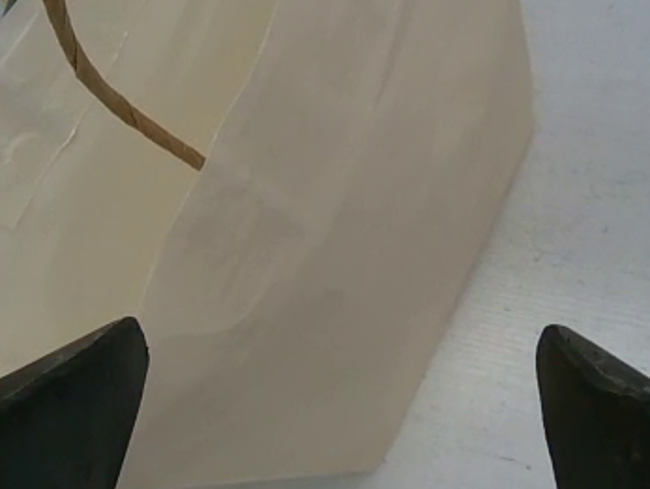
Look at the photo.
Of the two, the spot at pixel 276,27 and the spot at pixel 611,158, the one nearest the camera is the spot at pixel 276,27.
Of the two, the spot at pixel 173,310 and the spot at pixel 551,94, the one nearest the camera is the spot at pixel 173,310.
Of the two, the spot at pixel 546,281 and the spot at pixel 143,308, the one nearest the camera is the spot at pixel 143,308.
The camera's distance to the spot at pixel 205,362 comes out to 8.7 in.
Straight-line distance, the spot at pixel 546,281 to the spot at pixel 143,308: 13.3 in.
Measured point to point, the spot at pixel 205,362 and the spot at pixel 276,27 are 3.9 in apart.
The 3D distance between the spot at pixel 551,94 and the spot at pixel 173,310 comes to 14.7 in.
